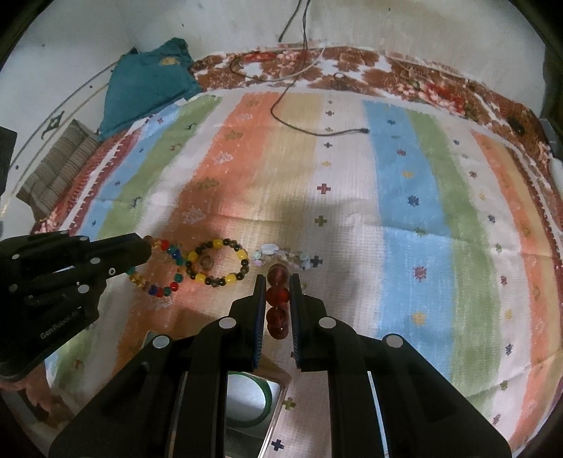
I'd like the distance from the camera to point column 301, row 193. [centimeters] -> 31.1 cm
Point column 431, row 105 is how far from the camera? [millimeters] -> 445 mm
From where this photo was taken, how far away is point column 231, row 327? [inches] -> 2.9 in
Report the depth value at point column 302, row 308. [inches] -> 3.5 in
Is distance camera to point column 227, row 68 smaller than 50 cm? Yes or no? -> No
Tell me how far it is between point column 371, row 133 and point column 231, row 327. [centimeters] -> 42.7 cm
